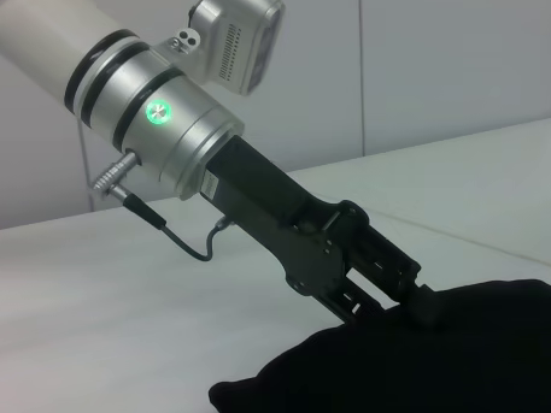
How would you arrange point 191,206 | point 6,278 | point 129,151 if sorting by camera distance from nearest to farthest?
point 129,151 → point 6,278 → point 191,206

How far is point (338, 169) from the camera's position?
0.977 metres

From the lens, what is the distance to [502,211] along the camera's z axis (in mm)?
731

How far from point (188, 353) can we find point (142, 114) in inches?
6.33

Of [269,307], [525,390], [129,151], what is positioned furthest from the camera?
[269,307]

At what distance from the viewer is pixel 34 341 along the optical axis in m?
0.519

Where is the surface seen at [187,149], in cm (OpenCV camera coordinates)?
(-5.0, -3.2, 41.7)

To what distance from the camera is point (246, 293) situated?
572 millimetres

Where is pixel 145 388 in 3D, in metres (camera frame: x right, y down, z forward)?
(-0.077, 0.109, 0.440)

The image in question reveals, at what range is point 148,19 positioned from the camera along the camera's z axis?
0.886 m

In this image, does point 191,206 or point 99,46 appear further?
point 191,206

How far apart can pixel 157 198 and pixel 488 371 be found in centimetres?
60.7

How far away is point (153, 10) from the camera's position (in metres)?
0.886

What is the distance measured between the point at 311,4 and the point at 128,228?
1.339ft

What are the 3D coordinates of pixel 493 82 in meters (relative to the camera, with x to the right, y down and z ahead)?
(0.346, -0.197, 1.151)

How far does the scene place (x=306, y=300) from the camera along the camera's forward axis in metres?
0.550

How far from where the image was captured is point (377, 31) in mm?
1033

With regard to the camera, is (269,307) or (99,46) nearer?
(99,46)

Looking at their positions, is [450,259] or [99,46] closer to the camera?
[99,46]

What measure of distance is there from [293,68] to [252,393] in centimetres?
65.2

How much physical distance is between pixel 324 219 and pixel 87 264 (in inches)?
12.65

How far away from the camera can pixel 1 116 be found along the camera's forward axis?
2.739 feet

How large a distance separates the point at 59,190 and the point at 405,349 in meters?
0.571
